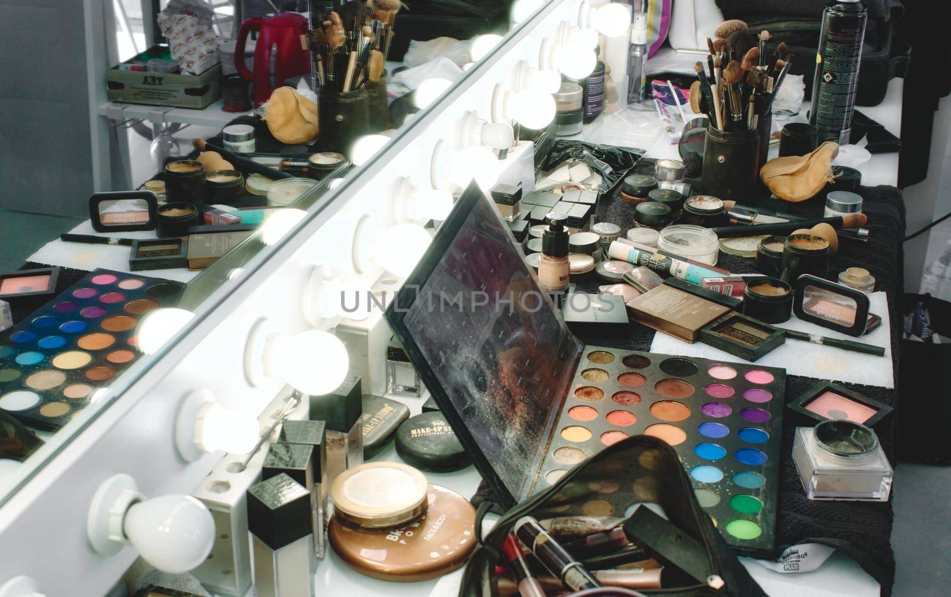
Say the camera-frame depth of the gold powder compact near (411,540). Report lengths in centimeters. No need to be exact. 102
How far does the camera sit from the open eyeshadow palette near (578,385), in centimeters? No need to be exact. 118
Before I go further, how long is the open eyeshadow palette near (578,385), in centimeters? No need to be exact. 34
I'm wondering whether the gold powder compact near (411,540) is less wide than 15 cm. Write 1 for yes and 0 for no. 1
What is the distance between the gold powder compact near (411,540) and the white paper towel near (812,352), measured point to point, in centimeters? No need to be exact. 44
